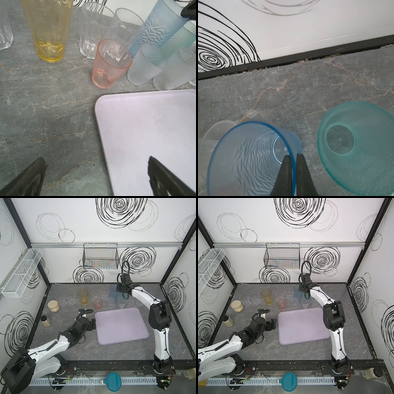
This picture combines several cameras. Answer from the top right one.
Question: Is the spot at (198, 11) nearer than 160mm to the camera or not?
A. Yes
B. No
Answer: B

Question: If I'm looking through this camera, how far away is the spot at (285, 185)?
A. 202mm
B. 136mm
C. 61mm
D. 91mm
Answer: C

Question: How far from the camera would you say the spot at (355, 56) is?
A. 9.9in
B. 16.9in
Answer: A

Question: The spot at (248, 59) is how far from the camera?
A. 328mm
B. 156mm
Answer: A

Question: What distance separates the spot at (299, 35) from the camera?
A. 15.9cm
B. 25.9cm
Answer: B

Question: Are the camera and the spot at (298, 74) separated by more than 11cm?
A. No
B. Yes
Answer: B

